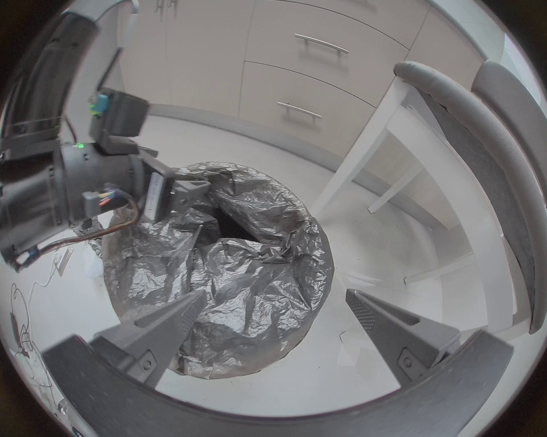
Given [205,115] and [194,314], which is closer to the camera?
[194,314]

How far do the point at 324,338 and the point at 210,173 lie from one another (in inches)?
17.64

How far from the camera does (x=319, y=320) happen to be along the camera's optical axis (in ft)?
1.084

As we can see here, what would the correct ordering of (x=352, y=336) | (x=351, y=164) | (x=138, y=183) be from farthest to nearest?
(x=352, y=336)
(x=351, y=164)
(x=138, y=183)

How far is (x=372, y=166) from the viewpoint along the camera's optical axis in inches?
20.07

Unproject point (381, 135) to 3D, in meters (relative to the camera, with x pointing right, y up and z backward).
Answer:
(0.157, 0.120, -0.167)

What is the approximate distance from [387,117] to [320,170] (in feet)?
1.661

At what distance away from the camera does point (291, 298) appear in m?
0.128

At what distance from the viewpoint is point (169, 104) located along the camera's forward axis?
0.514 metres

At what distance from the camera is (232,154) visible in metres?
0.567

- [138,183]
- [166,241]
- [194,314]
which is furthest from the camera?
[166,241]

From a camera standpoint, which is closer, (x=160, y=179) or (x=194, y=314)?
(x=194, y=314)

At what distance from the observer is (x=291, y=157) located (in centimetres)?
63.8

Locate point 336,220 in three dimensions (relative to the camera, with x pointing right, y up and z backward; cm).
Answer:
(23.1, -0.6, -51.1)

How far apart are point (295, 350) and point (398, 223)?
70.5cm

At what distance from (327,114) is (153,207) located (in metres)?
0.552

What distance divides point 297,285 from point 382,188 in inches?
28.87

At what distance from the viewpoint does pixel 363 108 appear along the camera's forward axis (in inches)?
14.17

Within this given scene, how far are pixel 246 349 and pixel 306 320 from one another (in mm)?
57

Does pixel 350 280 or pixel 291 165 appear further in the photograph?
pixel 291 165

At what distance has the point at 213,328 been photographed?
91mm

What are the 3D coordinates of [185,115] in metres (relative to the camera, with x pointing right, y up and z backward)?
(-0.470, 0.554, -0.617)

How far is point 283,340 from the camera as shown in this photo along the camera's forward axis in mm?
101
